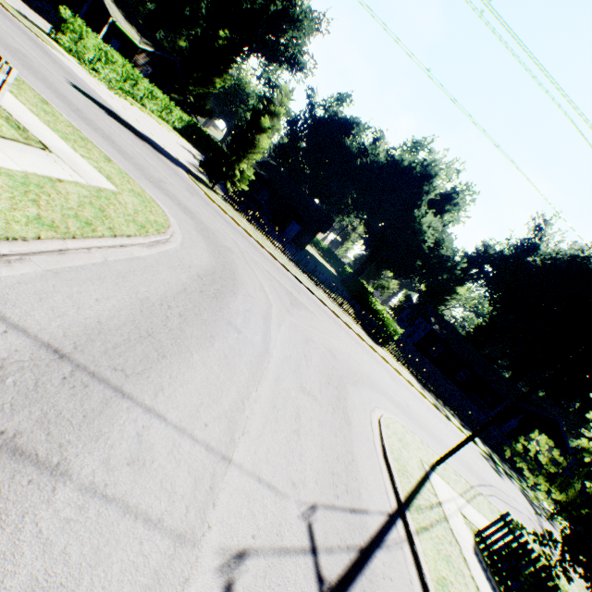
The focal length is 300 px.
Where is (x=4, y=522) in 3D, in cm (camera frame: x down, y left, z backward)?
(176, 227, -230)

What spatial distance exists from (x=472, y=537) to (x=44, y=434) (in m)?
10.7

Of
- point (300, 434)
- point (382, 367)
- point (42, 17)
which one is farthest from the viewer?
point (42, 17)

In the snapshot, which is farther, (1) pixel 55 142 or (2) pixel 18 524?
(1) pixel 55 142

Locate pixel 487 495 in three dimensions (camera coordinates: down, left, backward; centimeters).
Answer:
(908, -874, -1348)

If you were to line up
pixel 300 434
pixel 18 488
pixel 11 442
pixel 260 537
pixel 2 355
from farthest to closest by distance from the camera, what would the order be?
pixel 300 434
pixel 260 537
pixel 2 355
pixel 11 442
pixel 18 488

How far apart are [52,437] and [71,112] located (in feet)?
45.7

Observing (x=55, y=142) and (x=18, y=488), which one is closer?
(x=18, y=488)

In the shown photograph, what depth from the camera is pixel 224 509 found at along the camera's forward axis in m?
3.70

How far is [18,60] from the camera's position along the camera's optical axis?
1184cm

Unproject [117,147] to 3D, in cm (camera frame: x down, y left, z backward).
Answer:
(-636, 763, -1269)

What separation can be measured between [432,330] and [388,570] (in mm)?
36267

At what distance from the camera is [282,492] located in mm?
4605

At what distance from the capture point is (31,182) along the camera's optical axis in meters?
5.86

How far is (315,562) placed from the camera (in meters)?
4.07

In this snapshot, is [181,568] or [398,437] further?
[398,437]

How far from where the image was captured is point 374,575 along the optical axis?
469 centimetres

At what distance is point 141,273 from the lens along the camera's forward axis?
21.2 ft

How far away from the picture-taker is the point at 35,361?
341 centimetres

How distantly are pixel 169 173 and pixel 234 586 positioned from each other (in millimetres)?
17474

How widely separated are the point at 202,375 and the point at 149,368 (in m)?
1.02

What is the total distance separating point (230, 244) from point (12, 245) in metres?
9.92

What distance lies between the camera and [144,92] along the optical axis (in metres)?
30.3
